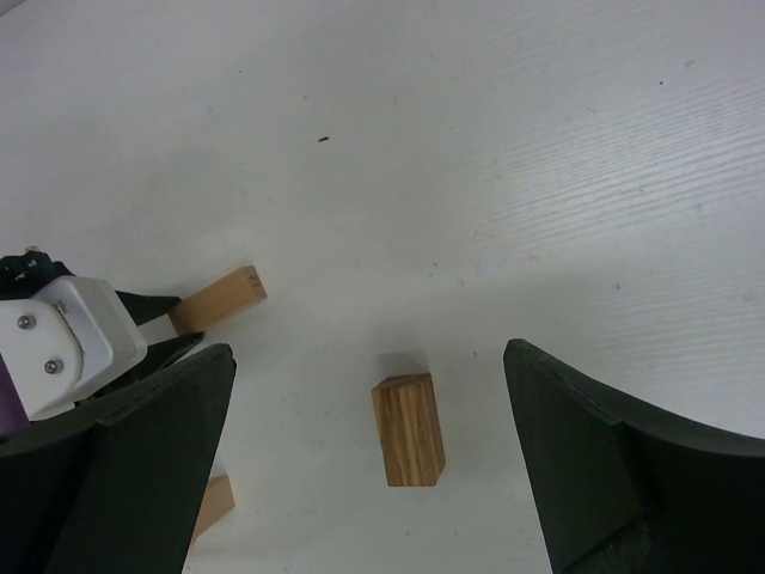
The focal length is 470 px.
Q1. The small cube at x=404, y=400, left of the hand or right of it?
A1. Right

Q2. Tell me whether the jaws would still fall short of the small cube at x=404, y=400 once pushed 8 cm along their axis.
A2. No

